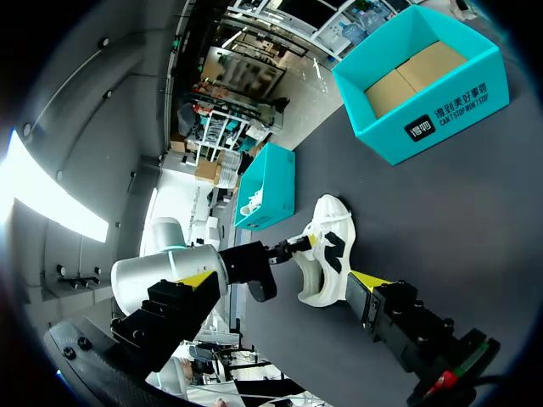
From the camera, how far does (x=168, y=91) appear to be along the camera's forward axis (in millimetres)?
2600

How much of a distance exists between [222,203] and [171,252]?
380.8 cm

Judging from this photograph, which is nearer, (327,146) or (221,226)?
(327,146)

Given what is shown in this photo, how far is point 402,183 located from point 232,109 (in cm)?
336.6

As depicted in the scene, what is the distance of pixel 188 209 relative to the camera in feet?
14.630

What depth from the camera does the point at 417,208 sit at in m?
0.277

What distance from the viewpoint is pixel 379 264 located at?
1.081ft

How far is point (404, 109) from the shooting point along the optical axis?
200 millimetres

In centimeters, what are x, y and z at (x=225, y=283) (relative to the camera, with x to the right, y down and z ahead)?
(-8.9, 11.5, 24.7)

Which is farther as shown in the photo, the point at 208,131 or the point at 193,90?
the point at 208,131

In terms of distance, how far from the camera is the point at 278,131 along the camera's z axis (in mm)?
3326

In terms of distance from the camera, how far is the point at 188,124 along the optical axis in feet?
9.405

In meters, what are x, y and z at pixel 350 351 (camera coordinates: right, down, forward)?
(0.164, 0.347, 0.307)

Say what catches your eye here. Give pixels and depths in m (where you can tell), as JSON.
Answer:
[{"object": "shoe", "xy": [327, 255], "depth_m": 0.379}, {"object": "empty box", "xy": [424, 85]}]

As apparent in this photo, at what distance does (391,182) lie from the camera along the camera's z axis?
13.53 inches

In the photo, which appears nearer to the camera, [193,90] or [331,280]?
[331,280]

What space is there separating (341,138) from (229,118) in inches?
129.06

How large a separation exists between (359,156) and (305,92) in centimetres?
301.0
